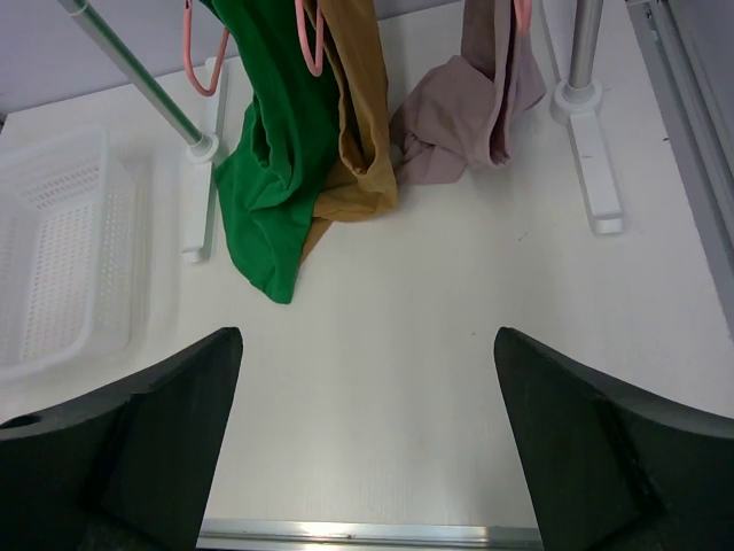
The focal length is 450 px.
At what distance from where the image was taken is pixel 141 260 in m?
0.65

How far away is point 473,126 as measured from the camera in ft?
1.60

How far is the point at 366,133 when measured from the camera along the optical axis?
0.42 meters

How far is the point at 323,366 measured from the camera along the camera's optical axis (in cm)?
51.8

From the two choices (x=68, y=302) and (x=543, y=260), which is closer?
(x=543, y=260)

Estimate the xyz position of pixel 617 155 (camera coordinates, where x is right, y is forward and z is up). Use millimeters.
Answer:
(288, 520, 146)

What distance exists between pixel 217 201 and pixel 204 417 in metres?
0.58

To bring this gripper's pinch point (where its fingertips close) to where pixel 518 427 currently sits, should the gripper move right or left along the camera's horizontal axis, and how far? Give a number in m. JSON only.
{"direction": "right", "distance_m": 0.044}

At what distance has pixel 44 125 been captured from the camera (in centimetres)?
83.1

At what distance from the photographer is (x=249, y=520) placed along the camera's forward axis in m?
0.48

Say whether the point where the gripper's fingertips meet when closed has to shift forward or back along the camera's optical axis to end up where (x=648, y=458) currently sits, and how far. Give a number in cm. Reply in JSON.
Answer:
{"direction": "back", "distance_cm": 8.1}

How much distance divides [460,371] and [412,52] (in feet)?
1.55

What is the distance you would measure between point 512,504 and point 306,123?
0.42 m

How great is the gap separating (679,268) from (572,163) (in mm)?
165

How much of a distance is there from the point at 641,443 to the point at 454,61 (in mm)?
559

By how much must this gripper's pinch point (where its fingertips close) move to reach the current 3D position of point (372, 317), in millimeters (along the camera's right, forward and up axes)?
(2, 376, -24)

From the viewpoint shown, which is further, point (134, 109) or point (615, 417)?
point (134, 109)

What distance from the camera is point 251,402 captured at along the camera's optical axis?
52.4 centimetres

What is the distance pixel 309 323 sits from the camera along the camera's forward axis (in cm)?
54.3

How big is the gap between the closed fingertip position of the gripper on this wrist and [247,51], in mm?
301

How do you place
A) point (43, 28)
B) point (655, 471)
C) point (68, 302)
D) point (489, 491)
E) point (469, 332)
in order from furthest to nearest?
point (43, 28), point (68, 302), point (469, 332), point (489, 491), point (655, 471)

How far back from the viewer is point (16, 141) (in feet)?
2.73

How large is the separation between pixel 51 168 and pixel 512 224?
2.191 feet

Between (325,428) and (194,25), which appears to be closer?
(325,428)

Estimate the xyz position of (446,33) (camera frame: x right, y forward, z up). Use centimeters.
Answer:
(11.1, 65.8, 36.4)

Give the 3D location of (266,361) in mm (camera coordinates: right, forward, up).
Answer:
(-126, 539, -97)

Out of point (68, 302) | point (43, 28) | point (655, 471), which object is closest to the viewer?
point (655, 471)
